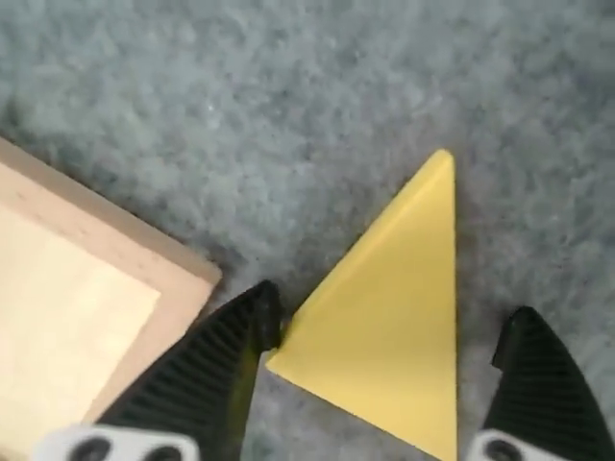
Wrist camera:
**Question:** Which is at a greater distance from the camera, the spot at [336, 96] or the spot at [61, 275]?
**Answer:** The spot at [61, 275], it's more distant.

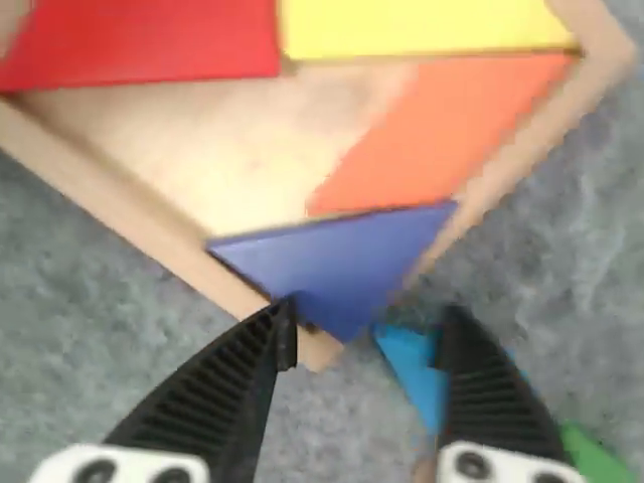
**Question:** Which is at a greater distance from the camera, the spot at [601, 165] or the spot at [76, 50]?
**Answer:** The spot at [601, 165], it's more distant.

